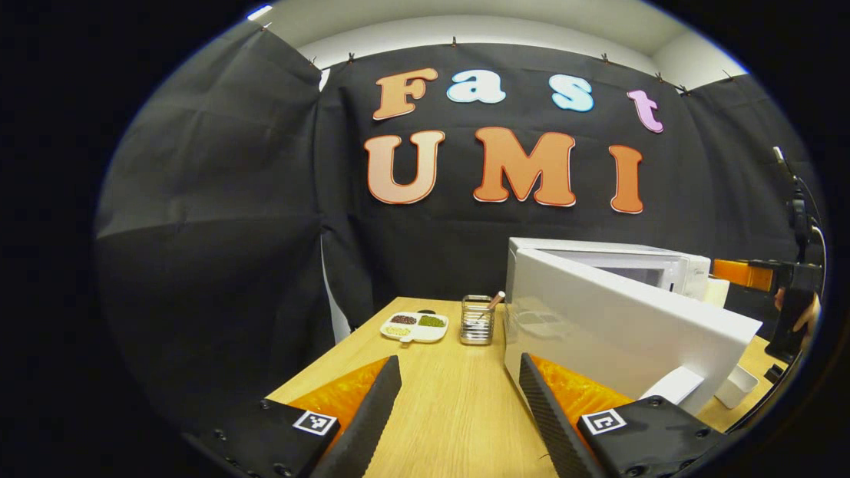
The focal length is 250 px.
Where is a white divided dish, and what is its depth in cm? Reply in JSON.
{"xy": [407, 333], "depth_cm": 53.4}
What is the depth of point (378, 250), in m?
0.926
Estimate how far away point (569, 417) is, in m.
0.072
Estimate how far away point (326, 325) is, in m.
0.920
